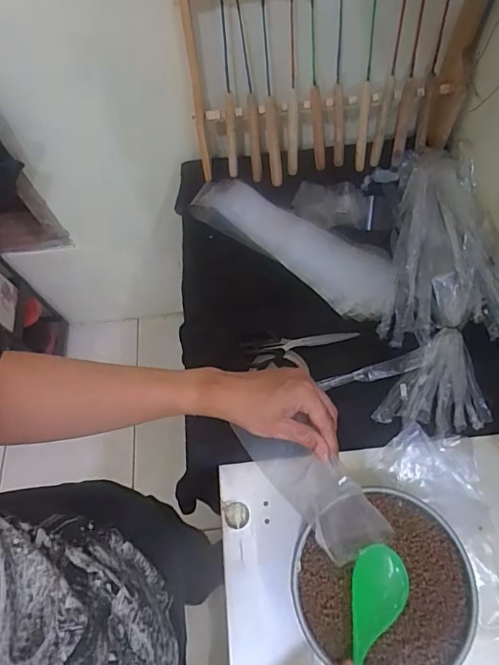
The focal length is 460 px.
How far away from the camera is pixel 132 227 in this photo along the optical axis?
112.6 centimetres

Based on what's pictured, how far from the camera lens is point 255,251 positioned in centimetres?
82.7

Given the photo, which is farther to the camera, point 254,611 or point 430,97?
point 430,97

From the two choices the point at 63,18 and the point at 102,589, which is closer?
the point at 102,589

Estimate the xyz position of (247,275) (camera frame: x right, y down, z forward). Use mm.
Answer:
(-4, -104, 812)

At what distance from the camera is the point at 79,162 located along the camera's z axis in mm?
921

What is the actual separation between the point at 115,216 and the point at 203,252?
37.0 cm

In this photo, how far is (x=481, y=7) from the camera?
0.683 m

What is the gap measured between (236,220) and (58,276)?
2.194 ft

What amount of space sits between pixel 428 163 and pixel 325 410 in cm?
57.8

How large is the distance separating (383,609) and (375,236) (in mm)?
556

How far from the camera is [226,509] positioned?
670 mm

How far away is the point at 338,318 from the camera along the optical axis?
76.4 centimetres

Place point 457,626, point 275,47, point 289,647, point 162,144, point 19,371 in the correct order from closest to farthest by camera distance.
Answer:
point 19,371 → point 457,626 → point 289,647 → point 275,47 → point 162,144

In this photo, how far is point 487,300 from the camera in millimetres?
733

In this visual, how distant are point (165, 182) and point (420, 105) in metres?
0.540

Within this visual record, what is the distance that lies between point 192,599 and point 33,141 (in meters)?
1.085

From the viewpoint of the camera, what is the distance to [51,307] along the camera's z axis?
1395mm

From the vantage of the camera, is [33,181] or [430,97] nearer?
[430,97]

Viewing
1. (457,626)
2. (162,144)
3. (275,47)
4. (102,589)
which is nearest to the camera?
(102,589)

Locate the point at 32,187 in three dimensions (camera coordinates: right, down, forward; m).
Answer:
(-0.458, -0.309, 0.956)

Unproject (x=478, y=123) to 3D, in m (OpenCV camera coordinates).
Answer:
(0.408, -0.374, 0.782)

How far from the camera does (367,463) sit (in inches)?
26.57
